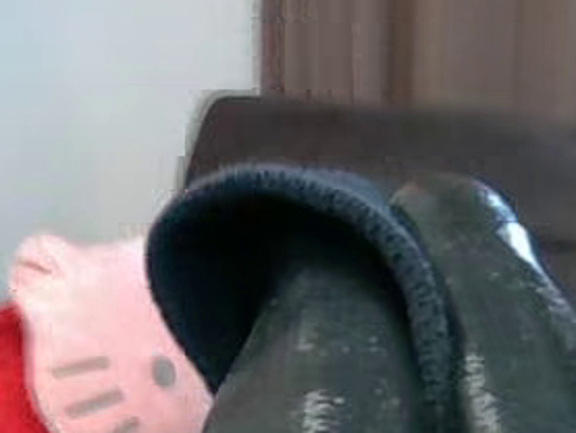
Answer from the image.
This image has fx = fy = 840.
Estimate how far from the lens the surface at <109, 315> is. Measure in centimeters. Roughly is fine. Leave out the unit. 106
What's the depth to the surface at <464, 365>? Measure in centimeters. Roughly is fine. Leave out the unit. 6
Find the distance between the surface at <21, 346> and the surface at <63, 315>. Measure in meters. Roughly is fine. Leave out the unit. 0.13
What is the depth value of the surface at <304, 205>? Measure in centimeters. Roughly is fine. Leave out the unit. 7
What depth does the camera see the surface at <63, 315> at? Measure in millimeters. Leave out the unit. 1041
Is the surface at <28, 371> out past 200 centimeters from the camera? No
